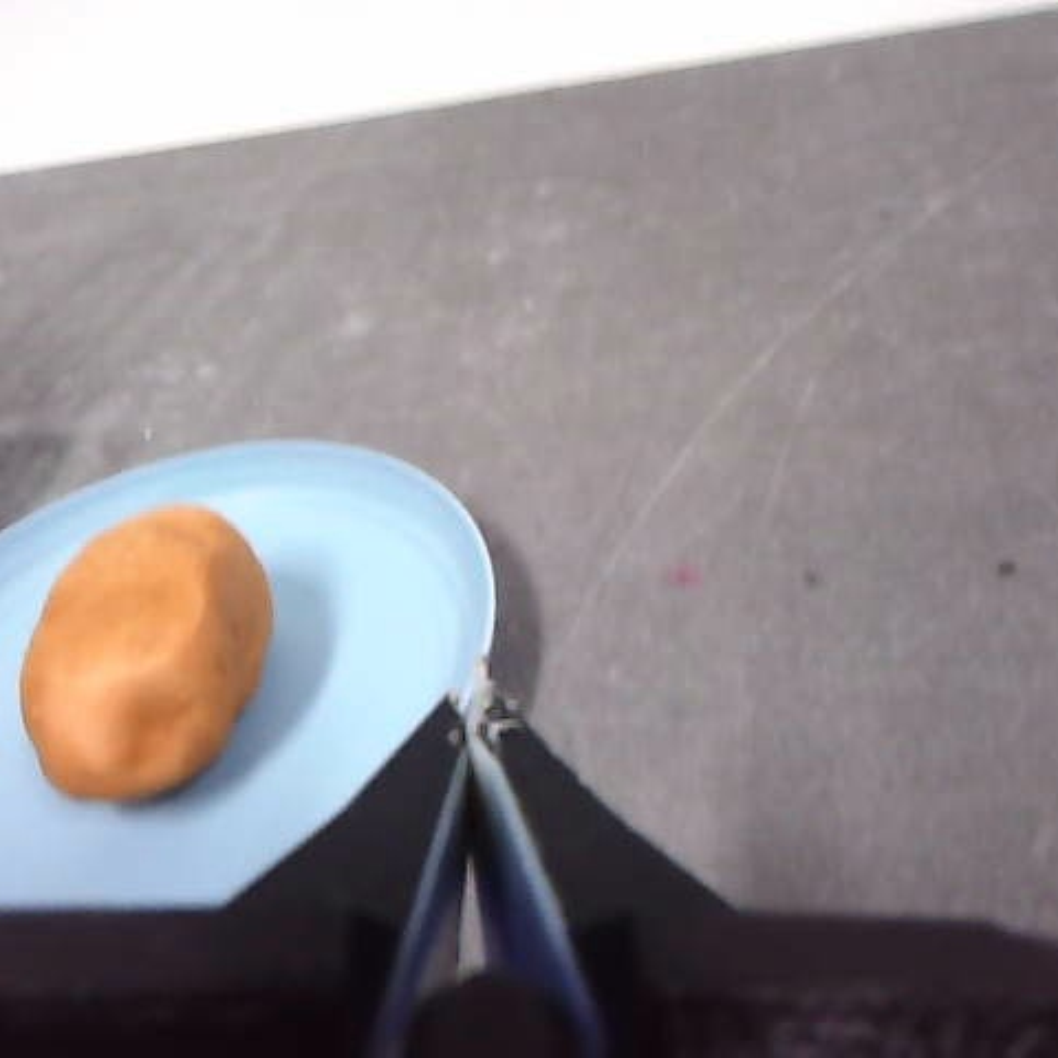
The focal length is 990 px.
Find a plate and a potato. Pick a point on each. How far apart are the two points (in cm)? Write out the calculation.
Plate: pixel (393, 574), depth: about 32.5 cm
Potato: pixel (150, 649), depth: about 24.5 cm
Gap across the image: about 5.5 cm
Depth gap = 32.5 - 24.5 = 8.0 cm
Distance = sqrt(gap across the image^2 + depth gap^2) = sqrt(5.5^2 + 8.0^2) = 9.7 cm
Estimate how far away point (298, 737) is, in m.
0.28
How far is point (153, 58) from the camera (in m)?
0.76
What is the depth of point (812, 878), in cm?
22.4
